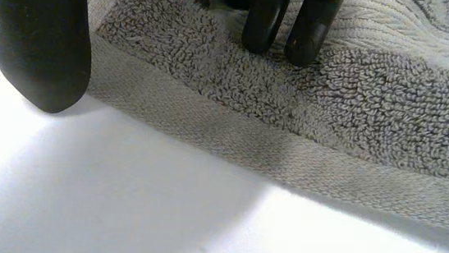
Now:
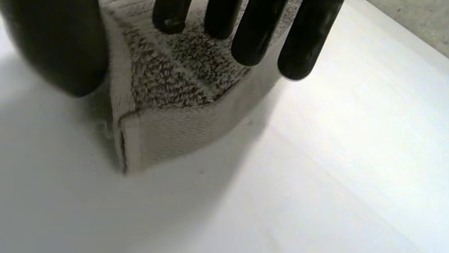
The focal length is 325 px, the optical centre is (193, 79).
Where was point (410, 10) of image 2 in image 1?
out of view
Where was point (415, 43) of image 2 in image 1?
out of view
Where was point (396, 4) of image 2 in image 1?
out of view
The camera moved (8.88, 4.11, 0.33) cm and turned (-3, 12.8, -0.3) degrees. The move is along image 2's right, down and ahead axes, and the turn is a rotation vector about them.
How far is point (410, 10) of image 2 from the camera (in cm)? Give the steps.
Same point in image 1: out of view, so can't triangulate
Depth ≈ 56.9 cm
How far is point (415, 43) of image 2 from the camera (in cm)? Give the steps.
Same point in image 1: out of view, so can't triangulate
Depth ≈ 53.8 cm
